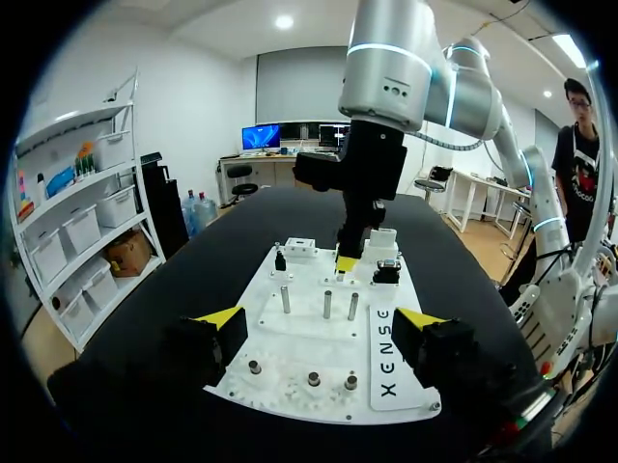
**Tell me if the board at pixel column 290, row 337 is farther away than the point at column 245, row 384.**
Yes.

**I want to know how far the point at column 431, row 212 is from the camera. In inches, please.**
24.5 in.

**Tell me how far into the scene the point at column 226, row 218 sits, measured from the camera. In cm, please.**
54.7 cm.

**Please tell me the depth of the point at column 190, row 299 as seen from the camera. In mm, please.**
256 mm.

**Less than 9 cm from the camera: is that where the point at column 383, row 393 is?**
No.

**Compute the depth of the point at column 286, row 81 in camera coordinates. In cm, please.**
258.3 cm.

